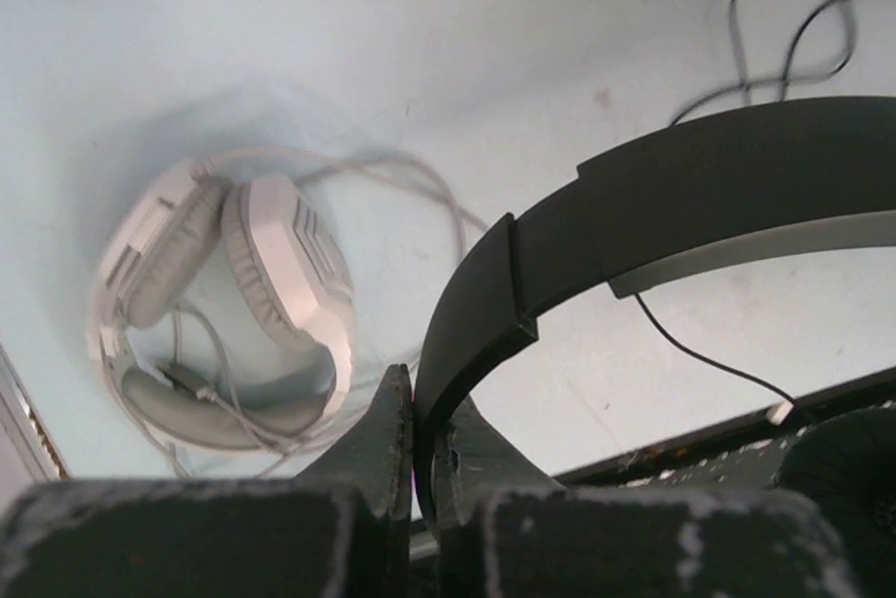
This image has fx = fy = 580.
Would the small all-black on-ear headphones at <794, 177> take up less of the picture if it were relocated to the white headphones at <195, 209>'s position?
Yes
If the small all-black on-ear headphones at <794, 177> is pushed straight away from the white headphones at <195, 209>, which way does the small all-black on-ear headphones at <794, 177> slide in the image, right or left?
Right
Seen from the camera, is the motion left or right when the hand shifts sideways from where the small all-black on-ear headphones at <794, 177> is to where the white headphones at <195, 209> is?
Left
